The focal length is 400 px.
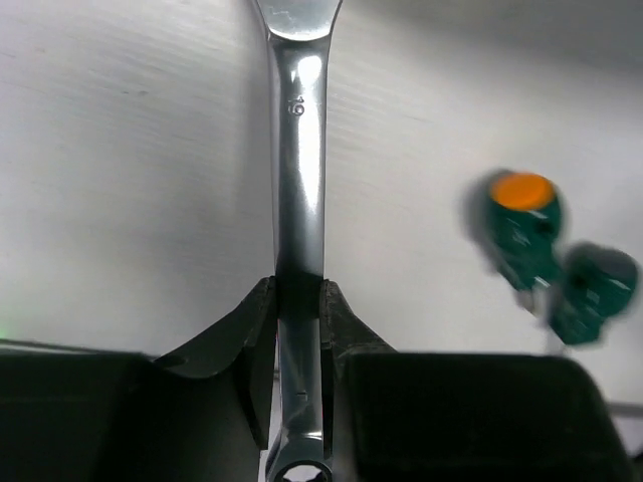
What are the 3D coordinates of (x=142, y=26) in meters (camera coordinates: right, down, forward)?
(-0.060, -0.077, 0.137)

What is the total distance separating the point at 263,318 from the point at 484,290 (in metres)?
0.168

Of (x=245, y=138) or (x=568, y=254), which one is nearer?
(x=245, y=138)

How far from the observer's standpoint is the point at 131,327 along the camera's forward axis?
0.202 metres

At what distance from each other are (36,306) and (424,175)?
0.640 feet

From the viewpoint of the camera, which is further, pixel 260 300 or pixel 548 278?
pixel 548 278

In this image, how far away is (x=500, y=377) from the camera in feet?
0.107

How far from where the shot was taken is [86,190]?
16.3cm

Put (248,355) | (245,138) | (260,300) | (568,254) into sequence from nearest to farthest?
(248,355), (260,300), (245,138), (568,254)

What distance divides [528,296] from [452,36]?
0.519ft

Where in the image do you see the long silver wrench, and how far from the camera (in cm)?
(298, 201), 13.6 cm

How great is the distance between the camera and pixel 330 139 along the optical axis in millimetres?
169

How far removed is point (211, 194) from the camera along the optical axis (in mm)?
173

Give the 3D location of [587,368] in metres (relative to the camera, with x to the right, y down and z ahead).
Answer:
(0.200, 0.090, 0.285)

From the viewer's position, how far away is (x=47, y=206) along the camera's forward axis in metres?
0.164

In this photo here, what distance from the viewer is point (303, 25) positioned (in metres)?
0.121

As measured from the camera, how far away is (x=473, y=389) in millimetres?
32

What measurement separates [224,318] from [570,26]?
0.178 metres

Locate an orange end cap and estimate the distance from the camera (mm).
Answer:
(522,191), 168 mm
